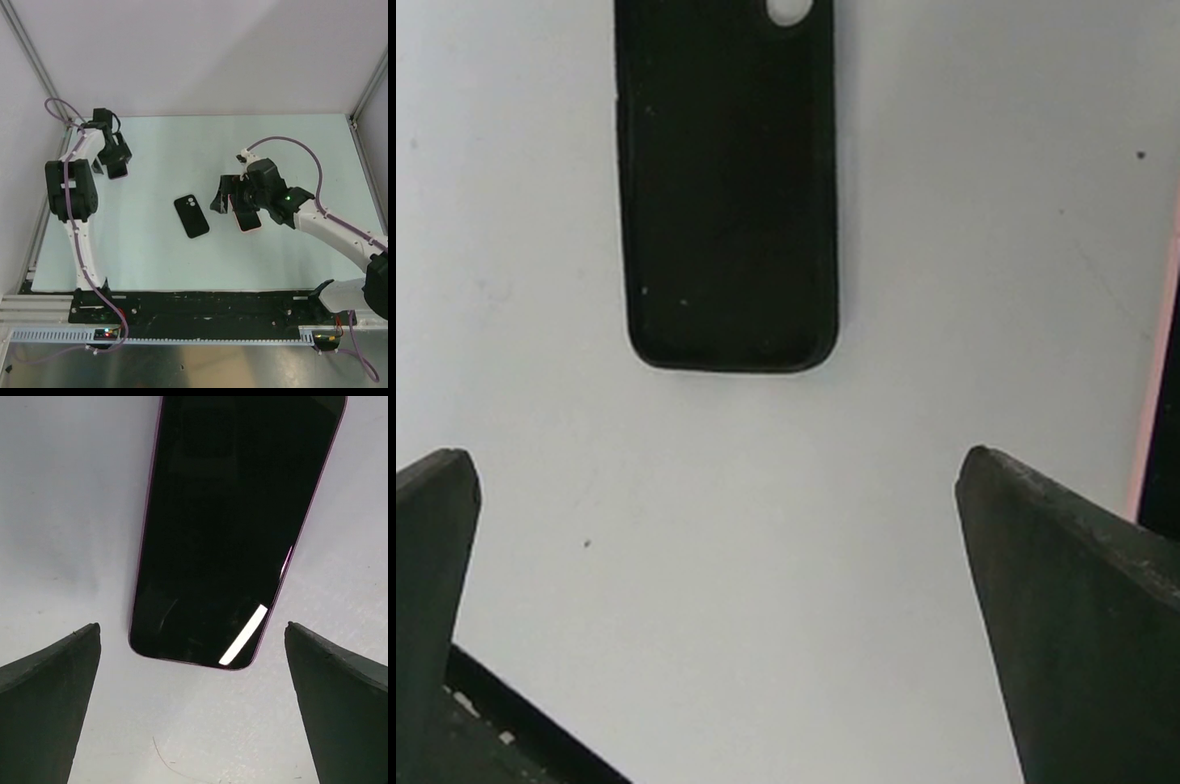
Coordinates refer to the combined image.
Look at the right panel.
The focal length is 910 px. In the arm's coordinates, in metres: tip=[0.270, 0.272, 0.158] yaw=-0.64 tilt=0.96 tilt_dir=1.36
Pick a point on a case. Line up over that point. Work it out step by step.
Case: at (730, 130)
Going straight down, the gripper lands at: (960, 379)
Error right in the picture ≈ -0.075 m
Error up in the picture ≈ 0.080 m
Picture right, in the arm's axes = (cos(yaw), sin(yaw)) = (cos(-0.64), sin(-0.64)) = (0.802, -0.597)
Picture up, in the arm's axes = (-sin(yaw), cos(yaw)) = (0.597, 0.802)
Move = error right × picture right + error up × picture up = -0.075 × (0.802, -0.597) + 0.080 × (0.597, 0.802) = (-0.012, 0.109) m
New position = tip + move = (0.270, 0.272) + (-0.012, 0.109) = (0.258, 0.381) m
Length of the move = √((-0.012)² + 0.109²) = 0.110 m
Lined up before the move (within 0.02 m)? 0.110 ≥ 0.02, so no
